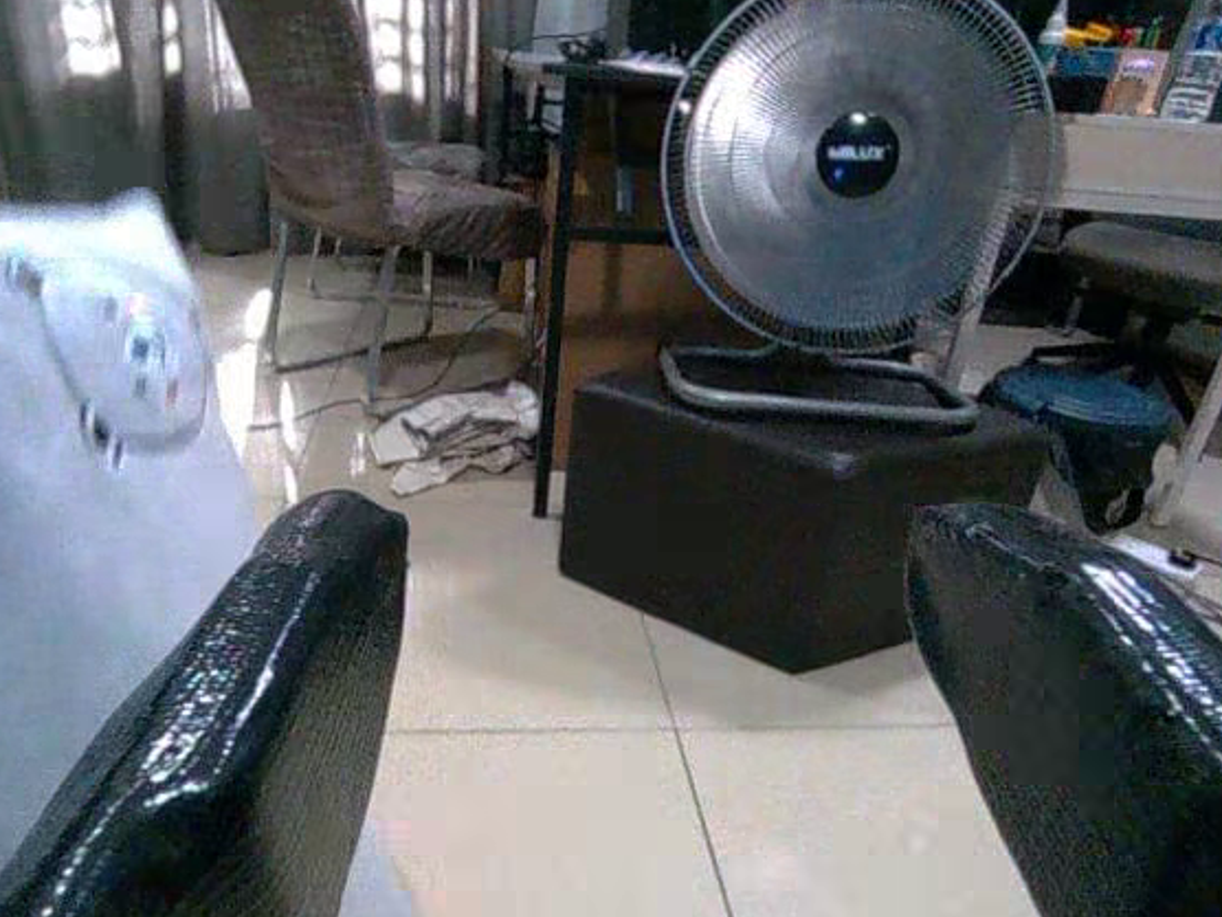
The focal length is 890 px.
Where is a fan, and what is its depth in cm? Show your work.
Location: (862, 174)
Opposite edges: (662, 174), (1044, 202)
Apparent size = sqrt((1044 - 662)^2 + (202 - 174)^2) = 383 px
True size: about 43.5 cm
Depth = focal length * true size / apparent size = 890 * 43.5 / 383 = 101.1 cm
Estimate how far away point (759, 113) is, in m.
1.03
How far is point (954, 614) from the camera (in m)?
0.09
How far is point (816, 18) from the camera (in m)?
1.00
